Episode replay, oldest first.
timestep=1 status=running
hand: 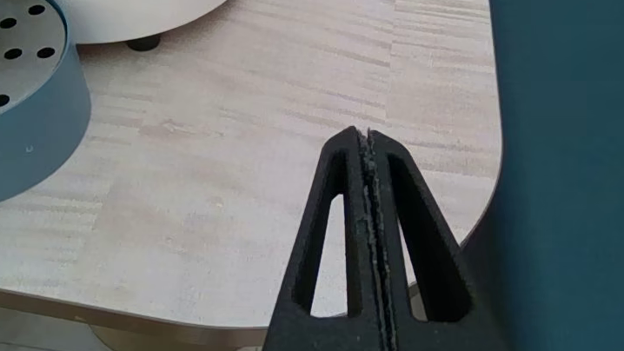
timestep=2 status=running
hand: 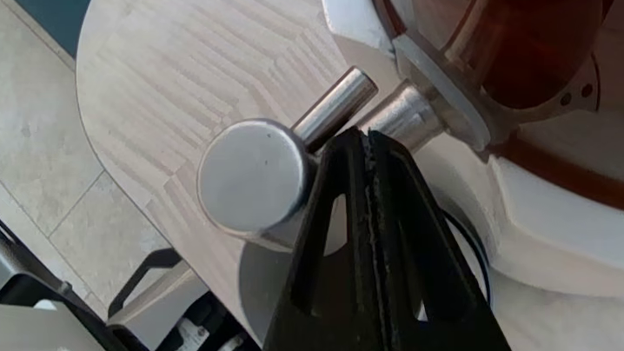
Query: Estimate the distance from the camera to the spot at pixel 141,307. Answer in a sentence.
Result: It's 979 millimetres away.
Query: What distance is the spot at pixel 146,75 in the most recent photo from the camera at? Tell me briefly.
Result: Estimated at 436 millimetres.
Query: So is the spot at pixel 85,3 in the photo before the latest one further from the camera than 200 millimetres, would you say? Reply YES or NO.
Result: YES
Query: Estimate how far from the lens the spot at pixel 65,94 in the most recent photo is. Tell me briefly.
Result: Maybe 1569 millimetres.
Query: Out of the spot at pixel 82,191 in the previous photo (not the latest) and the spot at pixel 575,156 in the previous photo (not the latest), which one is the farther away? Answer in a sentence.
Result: I'd go with the spot at pixel 575,156 in the previous photo (not the latest).
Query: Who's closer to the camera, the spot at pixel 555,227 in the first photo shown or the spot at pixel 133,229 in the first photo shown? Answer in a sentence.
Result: The spot at pixel 133,229 in the first photo shown is nearer the lens.
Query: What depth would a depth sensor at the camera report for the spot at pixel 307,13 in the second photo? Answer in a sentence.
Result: I'd say 401 millimetres.
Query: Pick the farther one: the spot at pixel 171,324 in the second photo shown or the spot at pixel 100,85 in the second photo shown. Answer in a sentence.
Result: That's the spot at pixel 171,324 in the second photo shown.
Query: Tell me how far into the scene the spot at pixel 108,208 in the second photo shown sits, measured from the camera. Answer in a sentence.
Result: That's 1442 millimetres.
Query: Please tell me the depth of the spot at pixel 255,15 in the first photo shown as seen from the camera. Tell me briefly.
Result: Close to 364 millimetres.
